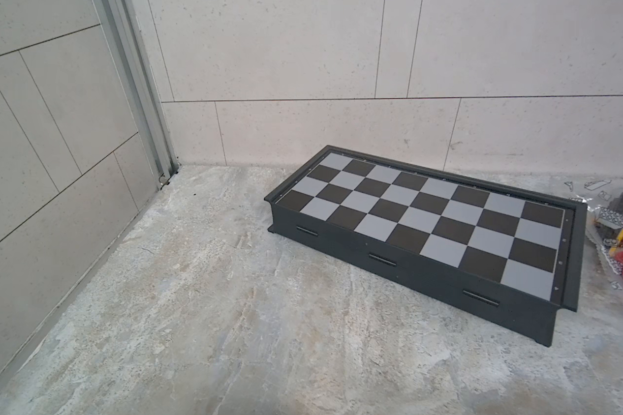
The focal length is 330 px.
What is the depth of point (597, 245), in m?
0.276
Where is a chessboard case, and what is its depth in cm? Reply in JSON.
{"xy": [484, 297], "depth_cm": 24.0}
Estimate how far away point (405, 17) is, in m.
0.351
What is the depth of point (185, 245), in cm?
34.6
